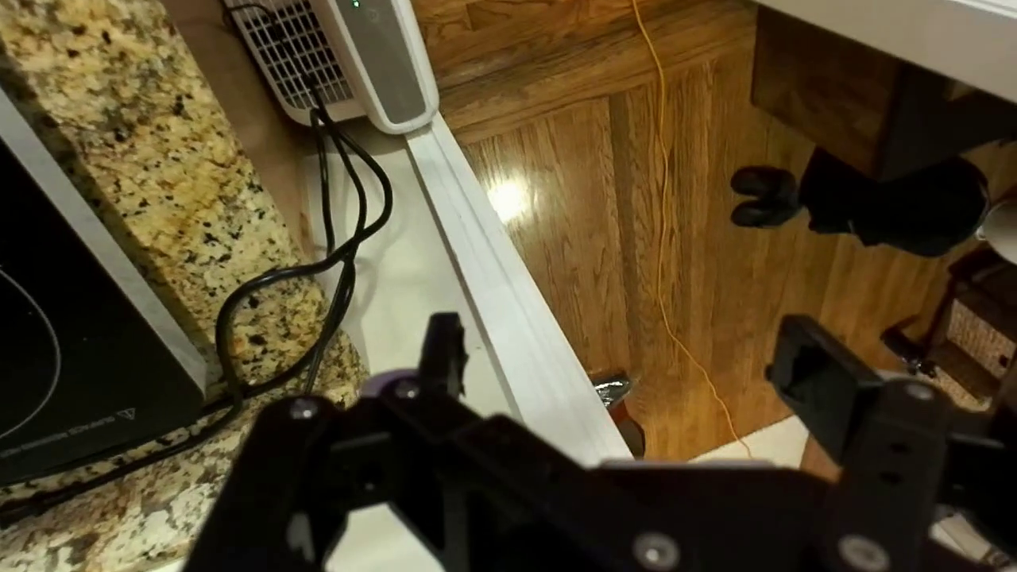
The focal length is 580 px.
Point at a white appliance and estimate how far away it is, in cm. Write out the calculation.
Position in the image: (354, 40)
Edges: (260, 67), (430, 67)
Size in the image = 430 - 260 = 170 px
Physical size ≈ 25.8 cm
Distance = focal length · physical size / size in the image = 580 · 25.8 / 170 = 88.0 cm
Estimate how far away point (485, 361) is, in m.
0.58
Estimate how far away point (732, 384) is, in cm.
283.8
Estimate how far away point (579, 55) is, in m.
1.54
